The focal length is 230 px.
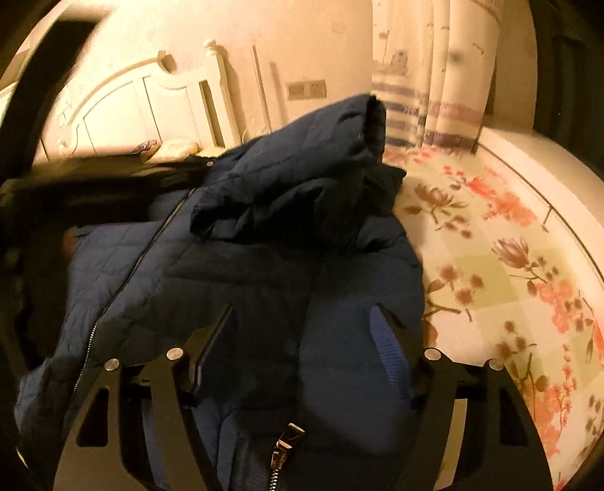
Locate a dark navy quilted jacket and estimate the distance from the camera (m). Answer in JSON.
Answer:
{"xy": [241, 264], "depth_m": 0.178}

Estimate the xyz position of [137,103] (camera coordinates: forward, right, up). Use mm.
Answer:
(822, -875, 785)

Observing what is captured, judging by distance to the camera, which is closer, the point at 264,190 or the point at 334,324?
the point at 334,324

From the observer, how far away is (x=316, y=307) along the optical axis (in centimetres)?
14.2

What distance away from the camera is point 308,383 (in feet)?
0.36

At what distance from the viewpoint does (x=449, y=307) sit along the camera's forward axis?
144 millimetres

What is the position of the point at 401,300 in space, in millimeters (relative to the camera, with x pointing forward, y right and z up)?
(133, 61, -30)

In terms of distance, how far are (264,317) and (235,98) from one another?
1.09m

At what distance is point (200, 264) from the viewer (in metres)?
0.19

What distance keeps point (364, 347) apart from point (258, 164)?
0.15 m

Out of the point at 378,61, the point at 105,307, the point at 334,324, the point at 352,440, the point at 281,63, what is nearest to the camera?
the point at 352,440

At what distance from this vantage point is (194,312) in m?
0.15

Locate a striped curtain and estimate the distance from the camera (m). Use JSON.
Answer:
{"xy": [434, 76], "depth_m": 0.274}

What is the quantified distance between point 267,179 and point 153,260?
144 mm

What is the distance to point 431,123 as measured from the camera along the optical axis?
1.099 ft

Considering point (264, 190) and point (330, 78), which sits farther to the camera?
point (330, 78)

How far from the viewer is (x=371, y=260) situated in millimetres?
159

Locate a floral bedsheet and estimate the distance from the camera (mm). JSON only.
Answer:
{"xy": [490, 264], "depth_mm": 162}

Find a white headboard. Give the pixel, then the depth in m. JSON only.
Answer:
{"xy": [143, 106], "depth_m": 0.837}

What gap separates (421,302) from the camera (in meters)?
0.13

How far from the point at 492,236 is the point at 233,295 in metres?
0.25
